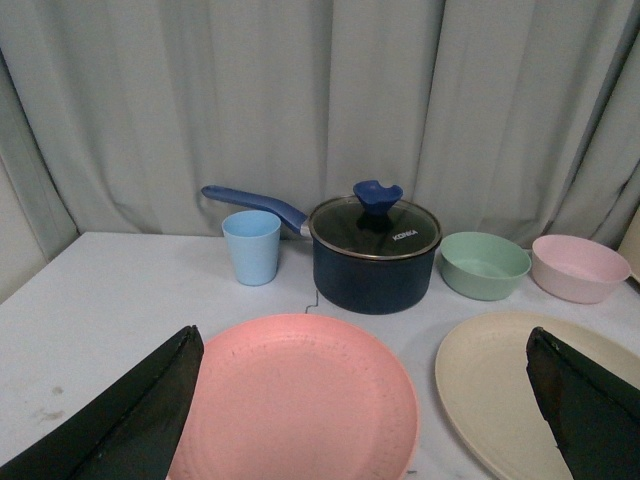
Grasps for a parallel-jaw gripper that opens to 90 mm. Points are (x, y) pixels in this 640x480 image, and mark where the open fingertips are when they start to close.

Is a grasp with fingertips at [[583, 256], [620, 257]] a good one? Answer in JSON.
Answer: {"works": false, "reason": "blocked"}

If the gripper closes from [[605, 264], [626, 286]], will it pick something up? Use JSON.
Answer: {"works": false, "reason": "too_narrow"}

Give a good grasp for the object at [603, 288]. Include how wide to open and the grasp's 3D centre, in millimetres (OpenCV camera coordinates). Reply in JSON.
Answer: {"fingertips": [[602, 278], [634, 288]], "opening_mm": 37, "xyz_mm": [409, 51, 541]}

